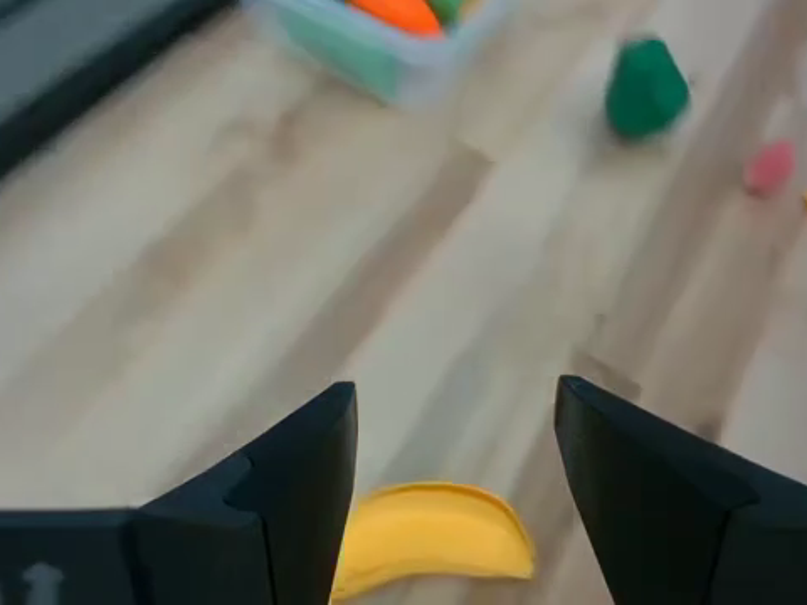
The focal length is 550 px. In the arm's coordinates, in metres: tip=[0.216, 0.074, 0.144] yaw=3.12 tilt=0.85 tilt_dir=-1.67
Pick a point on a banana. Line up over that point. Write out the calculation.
Banana: pixel (429, 538)
Where the gripper would land: (398, 506)
Error right in the picture ≈ 0.012 m
Error up in the picture ≈ -0.013 m
Picture right, in the arm's axes = (cos(yaw), sin(yaw)) = (cos(3.12), sin(3.12)) = (-1.000, 0.022)
Picture up, in the arm's axes = (-sin(yaw), cos(yaw)) = (-0.022, -1.000)
Move = error right × picture right + error up × picture up = 0.012 × (-1.000, 0.022) + (-0.013) × (-0.022, -1.000) = (-0.012, 0.013) m
Goal = tip + move = (0.216, 0.074) + (-0.012, 0.013) = (0.204, 0.087) m
Distance to move = √((-0.012)² + 0.013²) = 0.018 m
Lined up to begin with (within 0.02 m)? 0.018 < 0.02, so yes
